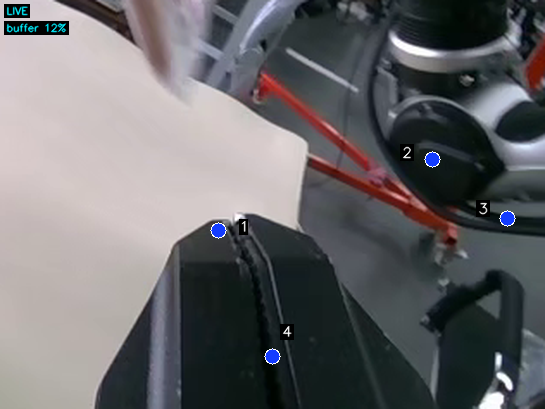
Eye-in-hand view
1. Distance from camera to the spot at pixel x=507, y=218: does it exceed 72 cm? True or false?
False.
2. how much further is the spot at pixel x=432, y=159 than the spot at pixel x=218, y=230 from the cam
Looks like 33.0 cm.
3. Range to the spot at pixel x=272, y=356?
About 6.7 cm.
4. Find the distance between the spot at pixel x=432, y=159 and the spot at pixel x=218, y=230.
Roughly 34.6 cm in a straight line.
